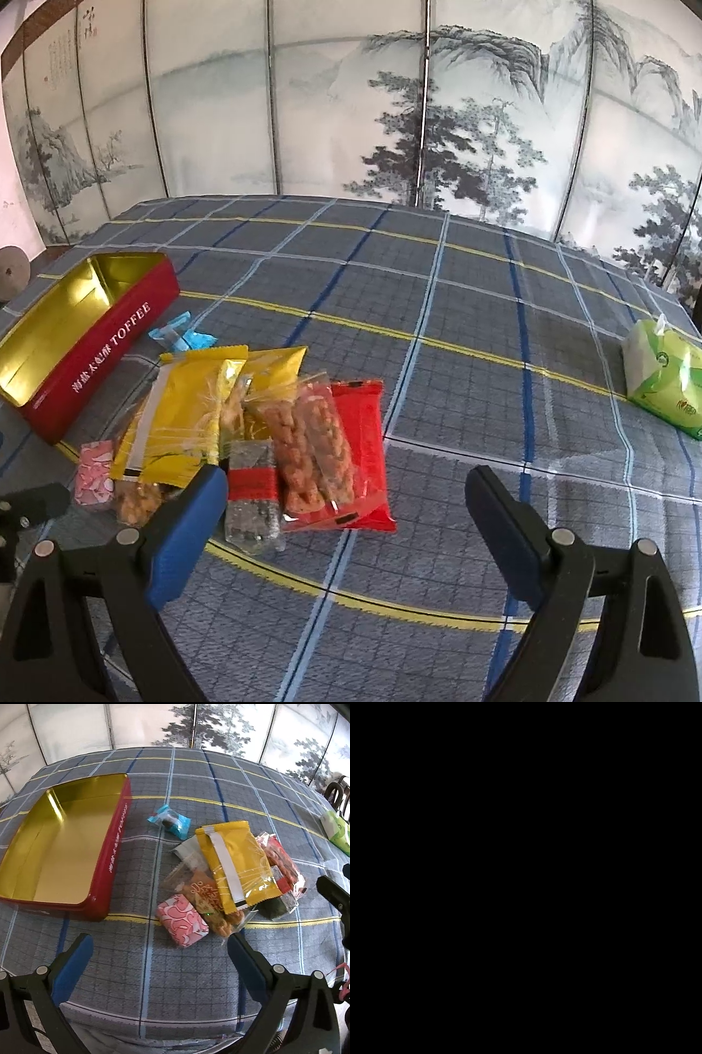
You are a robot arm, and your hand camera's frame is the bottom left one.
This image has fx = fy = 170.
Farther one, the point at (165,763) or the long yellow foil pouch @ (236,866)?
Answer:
The point at (165,763)
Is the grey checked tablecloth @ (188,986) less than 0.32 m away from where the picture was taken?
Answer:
Yes
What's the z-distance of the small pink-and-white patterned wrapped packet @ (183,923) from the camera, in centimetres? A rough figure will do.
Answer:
Around 15 cm
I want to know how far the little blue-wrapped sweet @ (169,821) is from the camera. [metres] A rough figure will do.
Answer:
Around 0.22 m
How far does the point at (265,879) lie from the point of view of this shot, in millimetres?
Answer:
Around 155 mm
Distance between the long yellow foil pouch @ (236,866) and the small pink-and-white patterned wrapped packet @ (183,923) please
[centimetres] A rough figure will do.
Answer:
Around 8 cm
